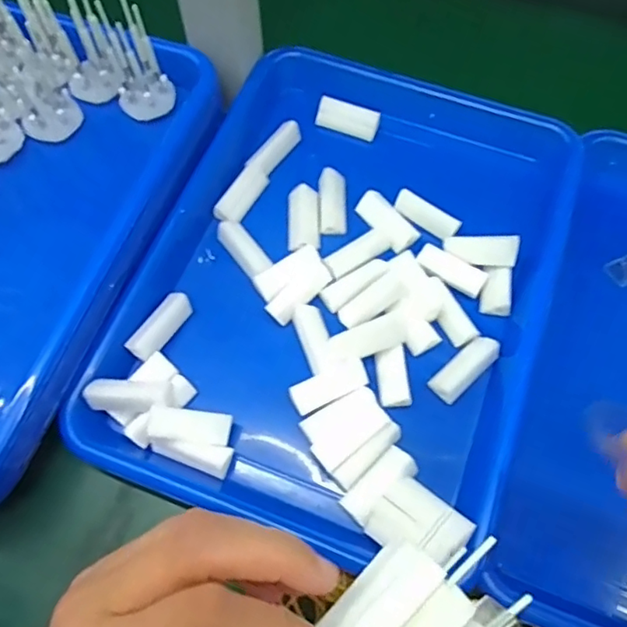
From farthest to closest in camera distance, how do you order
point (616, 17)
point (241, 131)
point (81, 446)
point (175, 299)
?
1. point (616, 17)
2. point (241, 131)
3. point (175, 299)
4. point (81, 446)

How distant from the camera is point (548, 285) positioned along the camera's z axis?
0.356m

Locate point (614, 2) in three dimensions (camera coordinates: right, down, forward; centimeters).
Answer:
(59.5, -61.5, 112.8)

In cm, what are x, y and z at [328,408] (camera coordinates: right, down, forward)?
(0.9, 5.6, 33.7)

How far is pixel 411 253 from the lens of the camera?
372 millimetres

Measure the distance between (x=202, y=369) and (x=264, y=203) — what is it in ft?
0.423

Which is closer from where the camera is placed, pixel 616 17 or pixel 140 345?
pixel 140 345

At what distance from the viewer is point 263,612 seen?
0.555 ft

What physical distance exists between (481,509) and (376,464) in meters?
0.060

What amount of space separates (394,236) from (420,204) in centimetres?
2.9

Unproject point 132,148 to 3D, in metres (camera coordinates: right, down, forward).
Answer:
(-0.134, -0.122, 0.423)

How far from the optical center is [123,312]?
352 millimetres

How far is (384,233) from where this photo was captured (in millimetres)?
390

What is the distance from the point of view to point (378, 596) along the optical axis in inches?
7.32

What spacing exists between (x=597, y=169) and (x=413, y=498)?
277 millimetres

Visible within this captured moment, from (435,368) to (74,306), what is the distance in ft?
0.709

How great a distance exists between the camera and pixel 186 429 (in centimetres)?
32.3

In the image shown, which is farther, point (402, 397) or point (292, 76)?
point (292, 76)

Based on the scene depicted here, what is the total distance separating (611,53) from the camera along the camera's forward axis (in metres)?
1.196

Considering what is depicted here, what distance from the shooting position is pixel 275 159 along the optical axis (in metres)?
0.417

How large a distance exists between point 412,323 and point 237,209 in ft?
0.479

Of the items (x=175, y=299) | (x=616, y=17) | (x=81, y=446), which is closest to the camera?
(x=81, y=446)
